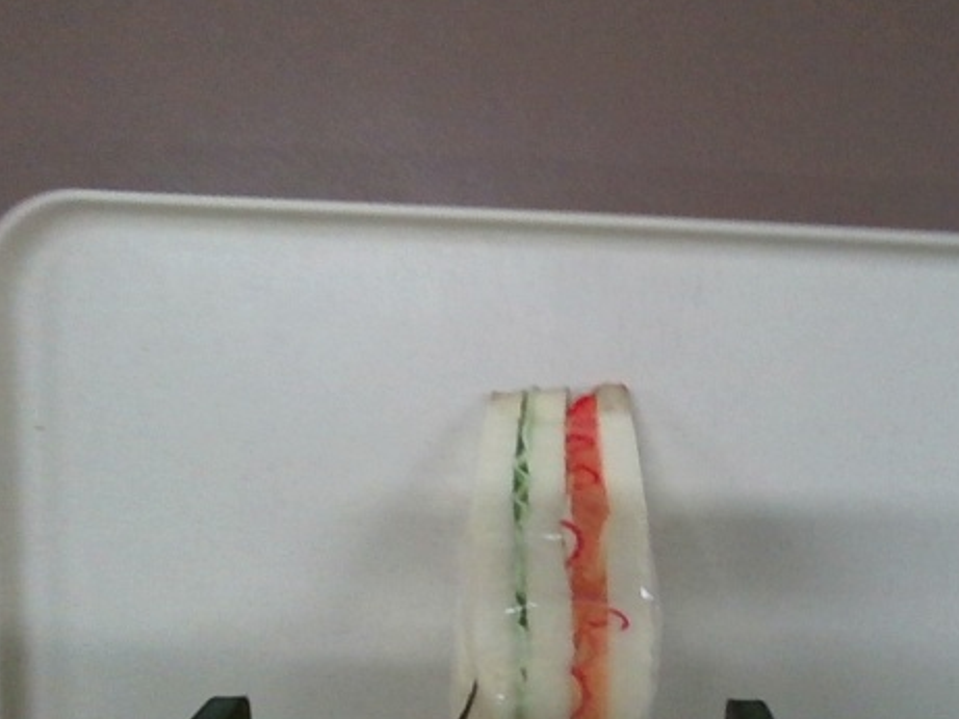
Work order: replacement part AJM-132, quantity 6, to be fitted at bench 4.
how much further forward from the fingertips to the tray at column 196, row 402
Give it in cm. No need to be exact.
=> 12
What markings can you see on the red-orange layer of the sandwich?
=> It has small, curved red squiggles along it.
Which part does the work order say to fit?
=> The work order says to fit part AJM-132.
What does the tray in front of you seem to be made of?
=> Probably plastic
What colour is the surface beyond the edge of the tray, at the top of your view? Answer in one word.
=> Brown
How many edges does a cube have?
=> Twelve edges
